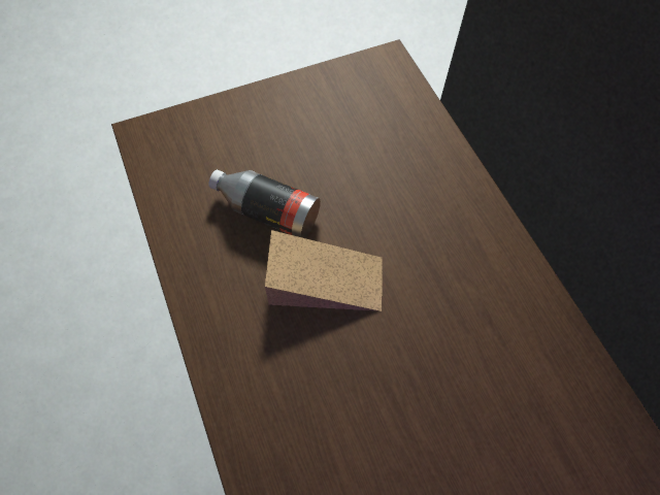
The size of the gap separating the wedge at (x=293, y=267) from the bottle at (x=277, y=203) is 1 centimeter.
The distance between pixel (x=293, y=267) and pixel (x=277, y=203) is 10 centimeters.
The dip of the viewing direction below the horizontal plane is 62°.
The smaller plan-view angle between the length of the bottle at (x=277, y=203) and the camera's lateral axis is 25°.
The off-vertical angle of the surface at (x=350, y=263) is 68°.
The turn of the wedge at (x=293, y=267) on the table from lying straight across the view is 3°.
